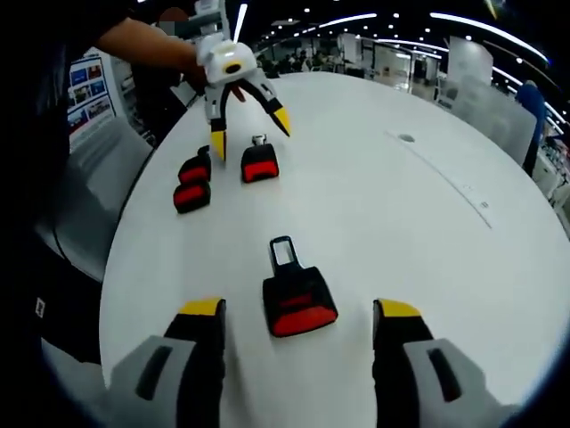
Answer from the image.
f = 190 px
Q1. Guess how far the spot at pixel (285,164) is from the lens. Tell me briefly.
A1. About 27.9 centimetres from the camera.

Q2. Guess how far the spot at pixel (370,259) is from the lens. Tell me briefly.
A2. About 16.4 centimetres from the camera.

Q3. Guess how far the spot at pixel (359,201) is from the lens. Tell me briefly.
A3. About 21.5 centimetres from the camera.

